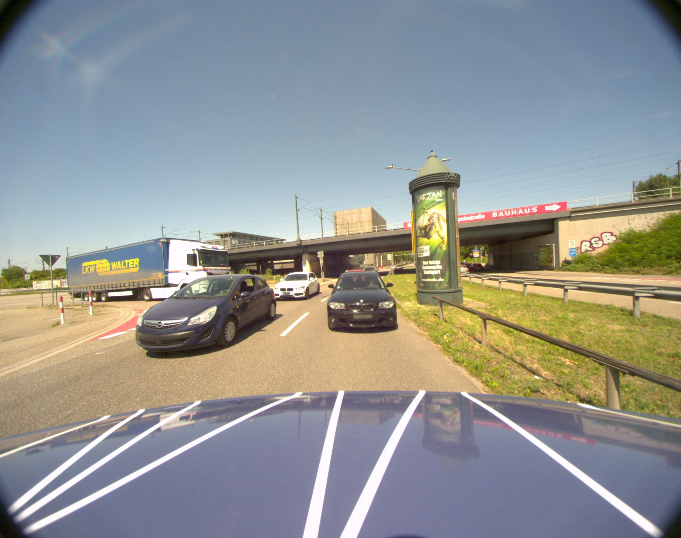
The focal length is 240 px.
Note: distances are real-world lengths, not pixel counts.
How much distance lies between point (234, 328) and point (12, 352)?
590 centimetres

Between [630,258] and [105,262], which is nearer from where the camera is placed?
[105,262]

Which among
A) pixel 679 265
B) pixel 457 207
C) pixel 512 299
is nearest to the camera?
pixel 457 207

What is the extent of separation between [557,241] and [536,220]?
3.43 metres

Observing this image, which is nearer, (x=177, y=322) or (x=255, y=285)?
(x=177, y=322)

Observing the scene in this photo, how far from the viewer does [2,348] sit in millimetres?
6542

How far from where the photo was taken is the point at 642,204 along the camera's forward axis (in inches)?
936

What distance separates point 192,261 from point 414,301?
14.0 m

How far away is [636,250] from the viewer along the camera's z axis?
2061 centimetres

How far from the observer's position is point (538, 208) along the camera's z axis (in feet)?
90.8

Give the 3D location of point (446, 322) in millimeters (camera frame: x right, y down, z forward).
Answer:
(2688, 1312, 6135)

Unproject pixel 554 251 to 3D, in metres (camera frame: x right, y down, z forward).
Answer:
(25.03, -2.41, 28.18)

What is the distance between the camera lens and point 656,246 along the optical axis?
19.7m

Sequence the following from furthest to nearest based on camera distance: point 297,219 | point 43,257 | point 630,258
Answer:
point 297,219 → point 630,258 → point 43,257

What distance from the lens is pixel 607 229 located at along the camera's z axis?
25.4 m

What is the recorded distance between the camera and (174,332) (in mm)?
4167

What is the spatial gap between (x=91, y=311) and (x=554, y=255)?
41.6 m

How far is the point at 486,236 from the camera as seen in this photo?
33.3 m

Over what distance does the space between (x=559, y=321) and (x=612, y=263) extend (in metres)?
24.9

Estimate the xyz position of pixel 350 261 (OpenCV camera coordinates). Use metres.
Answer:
(2.44, -2.86, 69.09)

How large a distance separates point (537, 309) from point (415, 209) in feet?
16.2

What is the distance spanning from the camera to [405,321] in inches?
278

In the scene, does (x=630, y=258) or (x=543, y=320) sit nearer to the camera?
(x=543, y=320)
